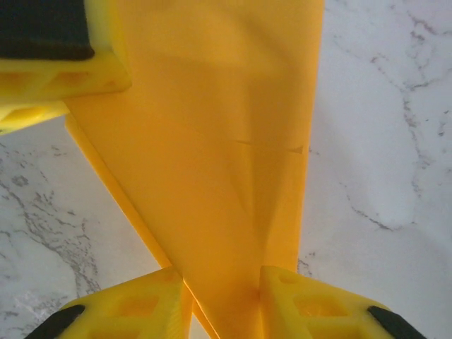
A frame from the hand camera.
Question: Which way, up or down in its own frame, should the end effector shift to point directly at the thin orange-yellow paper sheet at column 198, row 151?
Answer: The gripper should go up.

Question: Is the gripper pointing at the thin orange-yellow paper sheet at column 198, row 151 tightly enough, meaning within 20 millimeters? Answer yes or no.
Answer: no

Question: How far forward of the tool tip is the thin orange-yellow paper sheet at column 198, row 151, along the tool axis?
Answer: Close to 2.8 centimeters.

